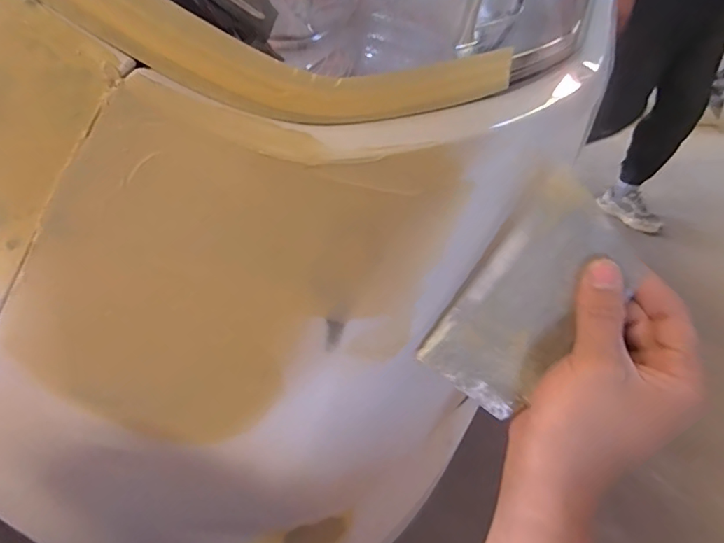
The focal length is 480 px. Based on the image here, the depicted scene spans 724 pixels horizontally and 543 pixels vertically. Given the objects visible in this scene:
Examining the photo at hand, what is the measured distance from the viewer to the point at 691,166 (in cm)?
220.0

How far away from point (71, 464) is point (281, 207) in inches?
10.19

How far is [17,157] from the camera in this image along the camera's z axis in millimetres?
195

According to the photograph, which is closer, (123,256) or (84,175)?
(84,175)

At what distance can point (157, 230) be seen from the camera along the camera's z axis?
21.0 centimetres

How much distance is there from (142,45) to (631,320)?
28.4 centimetres

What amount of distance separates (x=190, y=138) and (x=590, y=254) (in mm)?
224

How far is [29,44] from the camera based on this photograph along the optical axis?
16.9cm

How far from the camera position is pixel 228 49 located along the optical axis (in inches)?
7.08

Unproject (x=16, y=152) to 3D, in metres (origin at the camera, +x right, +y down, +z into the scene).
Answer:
(-0.140, -0.048, 0.194)

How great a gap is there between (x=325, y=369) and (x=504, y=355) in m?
0.111

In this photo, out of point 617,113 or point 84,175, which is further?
point 617,113

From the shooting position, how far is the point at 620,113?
1.789 m

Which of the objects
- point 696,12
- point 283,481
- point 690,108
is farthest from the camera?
point 690,108

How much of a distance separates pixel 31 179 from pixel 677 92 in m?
2.007

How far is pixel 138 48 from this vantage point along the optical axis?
0.176m

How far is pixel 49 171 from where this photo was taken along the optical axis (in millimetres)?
197

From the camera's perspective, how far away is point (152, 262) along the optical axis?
0.222m

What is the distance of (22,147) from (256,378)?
152mm

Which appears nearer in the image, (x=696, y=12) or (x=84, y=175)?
(x=84, y=175)

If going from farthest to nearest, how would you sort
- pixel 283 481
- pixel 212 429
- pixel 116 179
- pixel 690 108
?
pixel 690 108 → pixel 283 481 → pixel 212 429 → pixel 116 179

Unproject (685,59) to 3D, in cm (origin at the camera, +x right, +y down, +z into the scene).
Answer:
(108.1, -70.7, 159.9)

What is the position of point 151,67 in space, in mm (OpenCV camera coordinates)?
(-79, -77, 181)
